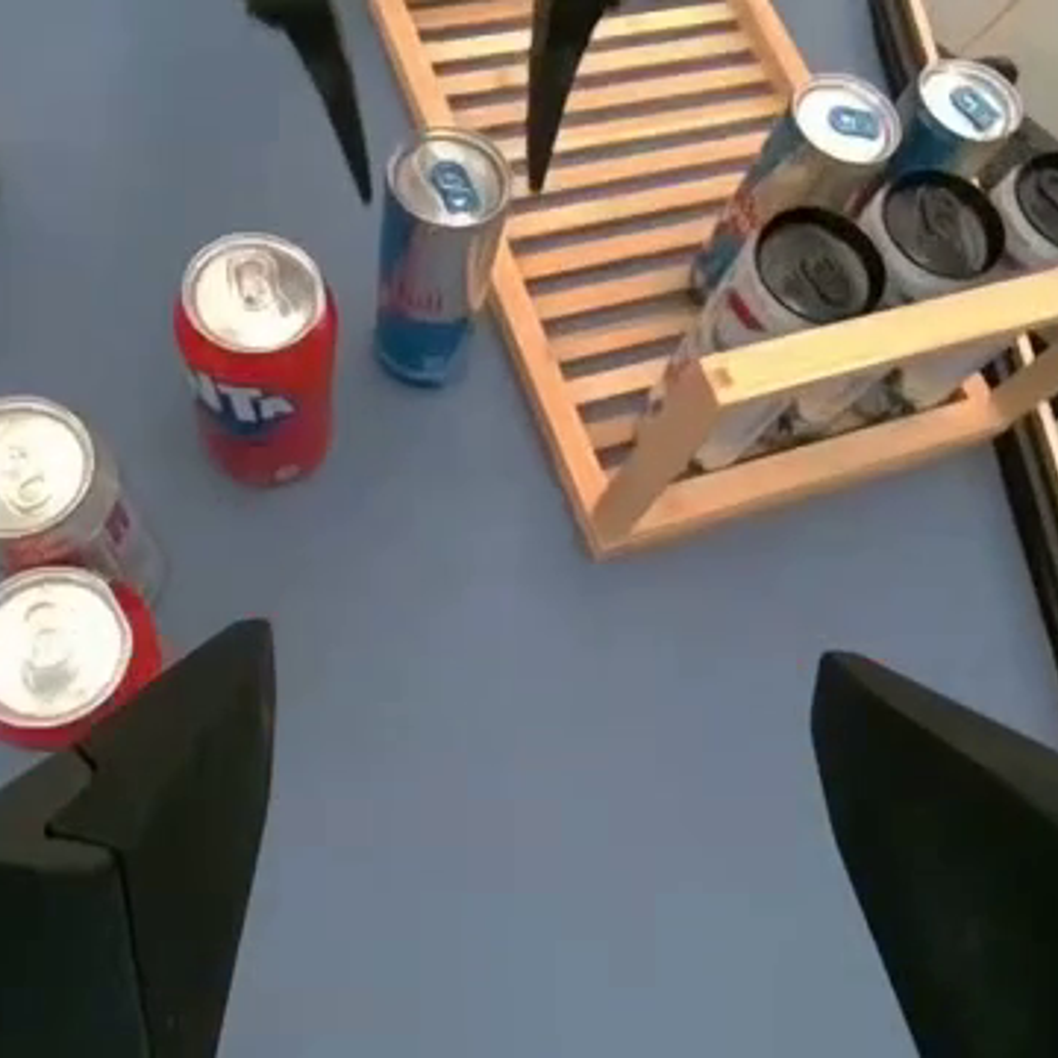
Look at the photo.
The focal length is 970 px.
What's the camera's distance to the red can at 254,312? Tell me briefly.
About 14.5 in from the camera.
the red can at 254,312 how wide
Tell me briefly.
2.3 in
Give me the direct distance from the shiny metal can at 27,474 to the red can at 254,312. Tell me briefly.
Somewhere around 4.0 in.
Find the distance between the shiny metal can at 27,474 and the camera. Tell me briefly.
Estimated at 13.0 in.
